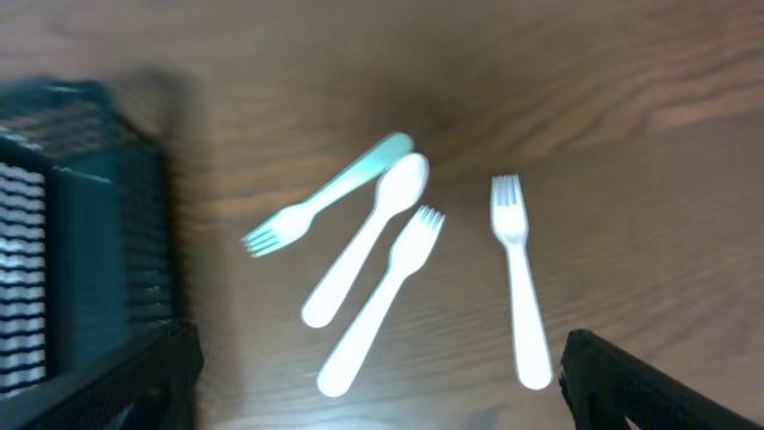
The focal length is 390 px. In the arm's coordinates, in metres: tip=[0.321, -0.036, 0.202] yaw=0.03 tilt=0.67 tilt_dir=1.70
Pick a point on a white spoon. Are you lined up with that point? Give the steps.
White spoon: pixel (401, 184)
Spot straight below the gripper: (399, 323)
Gap right in the picture: about 0.002 m
Gap up in the picture: about 0.111 m
Picture right, in the arm's axes = (cos(yaw), sin(yaw)) = (cos(0.03), sin(0.03)) = (1.000, 0.030)
Picture up, in the arm's axes = (-sin(yaw), cos(yaw)) = (-0.030, 1.000)
Move = gap right * picture right + gap up * picture up = 0.002 * (1.000, 0.030) + 0.111 * (-0.030, 1.000) = (-0.001, 0.111) m
New position = tip + move = (0.321, -0.036) + (-0.001, 0.111) = (0.320, 0.075) m
Distance to move = sqrt((-0.001)^2 + 0.111^2) = 0.111 m
Lined up (within 0.02 m)? 0.111 >= 0.02, so no
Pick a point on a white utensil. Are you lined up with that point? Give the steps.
White utensil: pixel (412, 246)
Spot straight below the gripper: (399, 323)
Gap right in the picture: about 0.011 m
Gap up in the picture: about 0.060 m
Picture right, in the arm's axes = (cos(yaw), sin(yaw)) = (cos(0.03), sin(0.03)) = (1.000, 0.030)
Picture up, in the arm's axes = (-sin(yaw), cos(yaw)) = (-0.030, 1.000)
Move = gap right * picture right + gap up * picture up = 0.011 * (1.000, 0.030) + 0.060 * (-0.030, 1.000) = (0.009, 0.060) m
New position = tip + move = (0.321, -0.036) + (0.009, 0.060) = (0.330, 0.024) m
Distance to move = sqrt(0.009^2 + 0.060^2) = 0.061 m
Lined up (within 0.02 m)? 0.061 >= 0.02, so no
